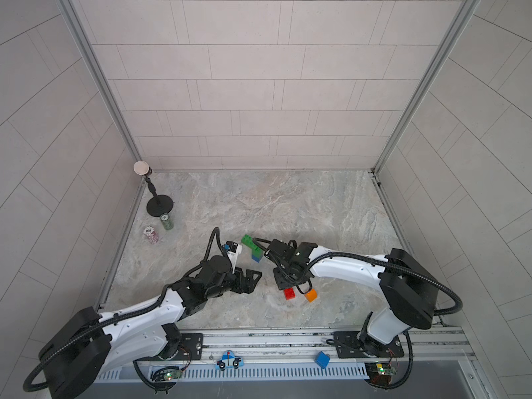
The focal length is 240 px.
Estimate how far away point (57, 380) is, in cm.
39.0
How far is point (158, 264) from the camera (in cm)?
89.7
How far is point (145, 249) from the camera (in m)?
0.940
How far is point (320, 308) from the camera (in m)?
0.810
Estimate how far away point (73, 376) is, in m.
0.387
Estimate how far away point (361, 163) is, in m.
1.218
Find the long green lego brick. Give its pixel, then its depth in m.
(246, 238), 0.871 m
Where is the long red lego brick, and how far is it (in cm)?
(289, 294), 82.1 cm
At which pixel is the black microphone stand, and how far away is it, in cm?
(161, 205), 106.0 cm
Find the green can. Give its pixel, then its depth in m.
(168, 223), 0.964 m
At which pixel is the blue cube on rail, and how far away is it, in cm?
(322, 359), 70.0 cm
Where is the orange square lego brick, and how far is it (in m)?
(312, 295), 0.826 m
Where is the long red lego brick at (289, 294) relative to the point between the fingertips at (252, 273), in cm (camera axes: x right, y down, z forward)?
12.6, 7.7, 1.6
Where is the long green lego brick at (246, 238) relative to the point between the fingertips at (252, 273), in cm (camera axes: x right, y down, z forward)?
-2.0, -10.0, 6.6
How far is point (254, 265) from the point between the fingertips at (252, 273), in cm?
9.6
